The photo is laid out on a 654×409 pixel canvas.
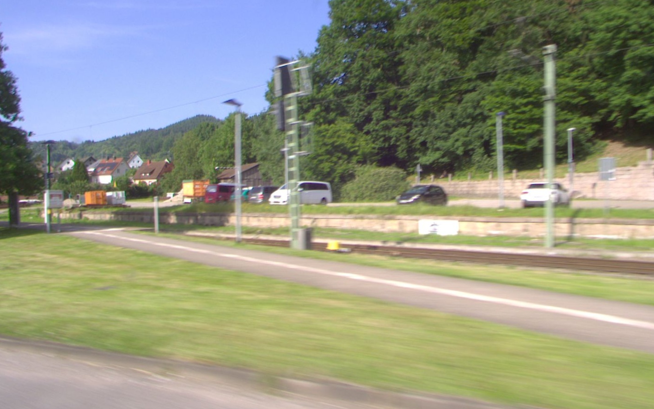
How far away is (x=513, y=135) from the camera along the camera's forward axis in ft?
140

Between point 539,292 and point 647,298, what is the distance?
59.0 inches

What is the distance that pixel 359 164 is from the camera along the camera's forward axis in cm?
5204

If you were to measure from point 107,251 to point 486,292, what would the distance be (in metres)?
11.8

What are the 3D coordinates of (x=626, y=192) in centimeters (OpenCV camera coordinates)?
(2395, -91, 3483)

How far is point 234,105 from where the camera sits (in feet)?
48.8

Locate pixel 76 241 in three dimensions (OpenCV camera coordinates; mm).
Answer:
(-9521, 1372, 18025)

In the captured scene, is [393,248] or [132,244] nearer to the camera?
[132,244]

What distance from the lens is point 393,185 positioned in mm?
44905

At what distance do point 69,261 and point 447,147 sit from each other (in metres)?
44.2

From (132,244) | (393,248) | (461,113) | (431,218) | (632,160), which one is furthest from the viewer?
(461,113)

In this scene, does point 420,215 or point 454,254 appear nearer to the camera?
point 454,254

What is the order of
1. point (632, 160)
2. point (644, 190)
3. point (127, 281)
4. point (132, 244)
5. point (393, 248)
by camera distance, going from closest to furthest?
point (127, 281), point (132, 244), point (393, 248), point (644, 190), point (632, 160)

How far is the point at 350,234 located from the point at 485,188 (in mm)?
27434

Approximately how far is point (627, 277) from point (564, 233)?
9.05m

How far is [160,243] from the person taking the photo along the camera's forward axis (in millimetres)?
16434

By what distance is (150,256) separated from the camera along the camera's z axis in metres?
12.8

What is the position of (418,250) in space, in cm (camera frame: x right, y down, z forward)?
(358, 173, 1734)

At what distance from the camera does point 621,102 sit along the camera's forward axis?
35.7 m

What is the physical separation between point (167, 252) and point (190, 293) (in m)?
6.38

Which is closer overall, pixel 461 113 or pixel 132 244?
pixel 132 244

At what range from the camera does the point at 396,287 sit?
25.4 feet

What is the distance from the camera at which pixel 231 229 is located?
30.6m
